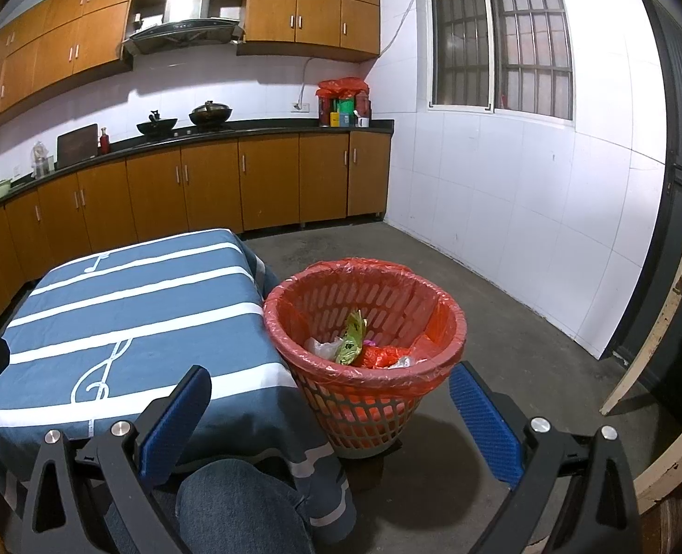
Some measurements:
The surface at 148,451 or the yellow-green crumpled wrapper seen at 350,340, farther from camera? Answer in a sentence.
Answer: Comparing the surface at 148,451 with the yellow-green crumpled wrapper seen at 350,340, the object at greater depth is the yellow-green crumpled wrapper seen at 350,340.
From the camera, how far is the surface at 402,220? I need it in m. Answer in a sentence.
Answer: Looking through the camera, the surface at 402,220 is about 2.188 m away.
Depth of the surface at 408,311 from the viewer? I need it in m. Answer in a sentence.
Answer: The z-distance from the camera to the surface at 408,311 is 0.501 m.
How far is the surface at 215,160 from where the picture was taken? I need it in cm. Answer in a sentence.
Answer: Looking through the camera, the surface at 215,160 is about 159.6 cm away.
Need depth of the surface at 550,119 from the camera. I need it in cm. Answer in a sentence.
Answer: Along the camera's viewing axis, the surface at 550,119 is 95.3 cm out.
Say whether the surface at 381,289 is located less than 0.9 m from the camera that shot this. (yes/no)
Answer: yes
